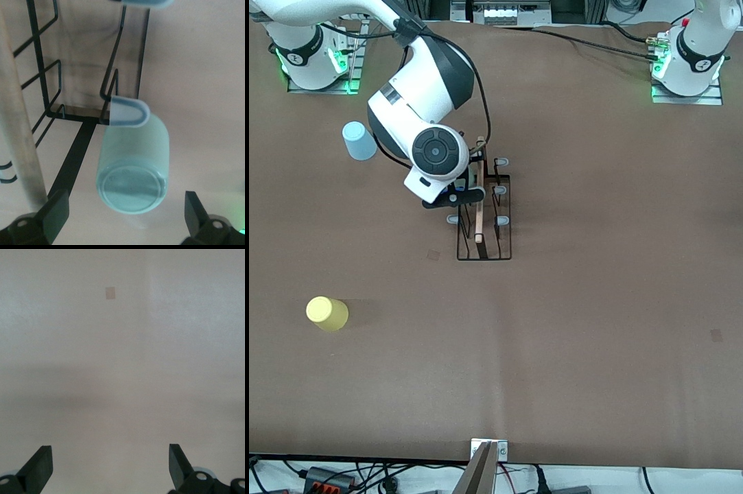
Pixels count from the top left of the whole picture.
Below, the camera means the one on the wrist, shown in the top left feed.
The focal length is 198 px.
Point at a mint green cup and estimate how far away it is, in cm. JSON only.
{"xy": [132, 168], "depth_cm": 17.0}
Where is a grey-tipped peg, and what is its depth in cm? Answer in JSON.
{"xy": [127, 112], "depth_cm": 12.1}
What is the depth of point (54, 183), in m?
0.194
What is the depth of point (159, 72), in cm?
25.9
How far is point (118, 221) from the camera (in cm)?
47.7
